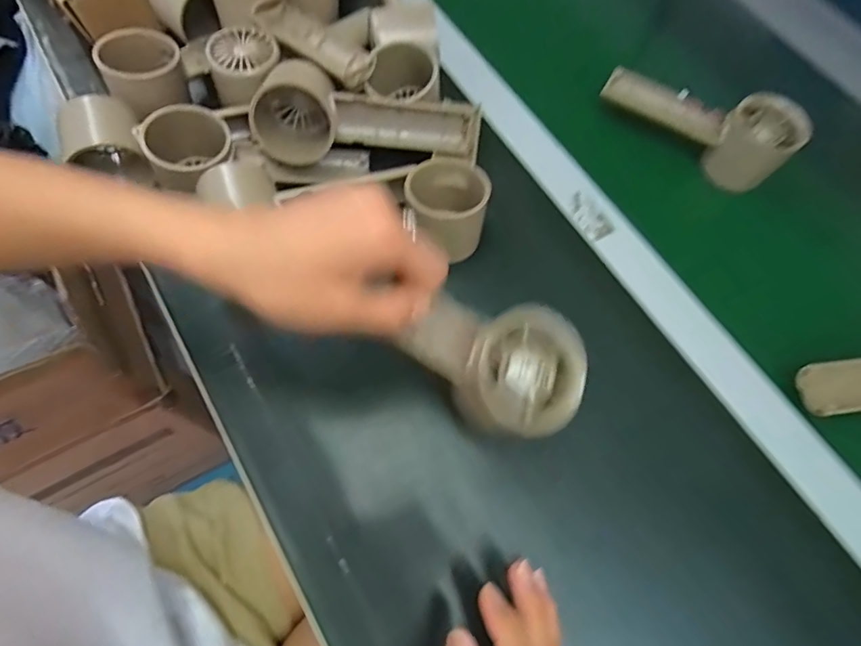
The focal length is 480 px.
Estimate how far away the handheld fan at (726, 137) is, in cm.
40.8
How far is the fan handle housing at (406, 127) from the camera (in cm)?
36.9
